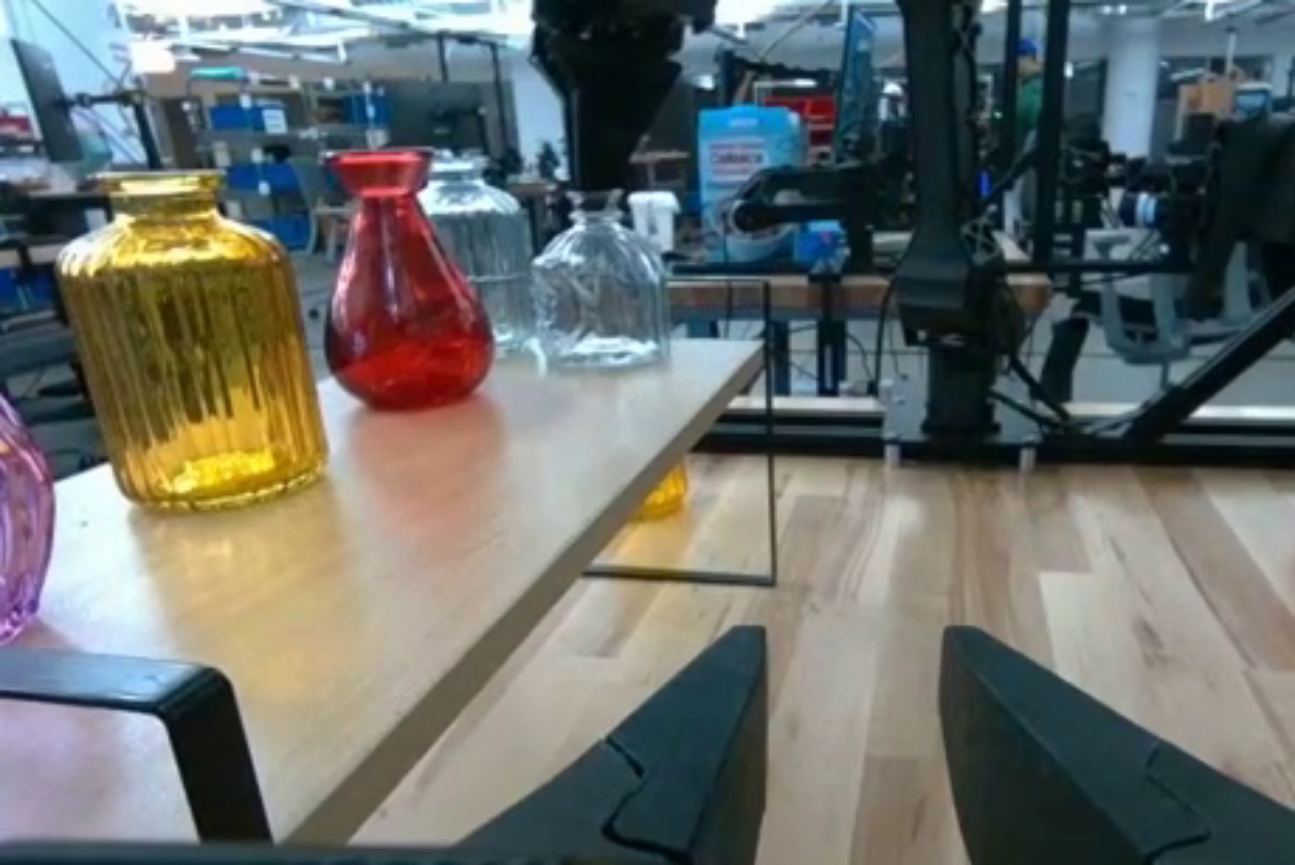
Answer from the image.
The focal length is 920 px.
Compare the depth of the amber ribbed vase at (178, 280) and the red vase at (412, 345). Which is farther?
The red vase.
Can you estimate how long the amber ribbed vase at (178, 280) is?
9.5cm.
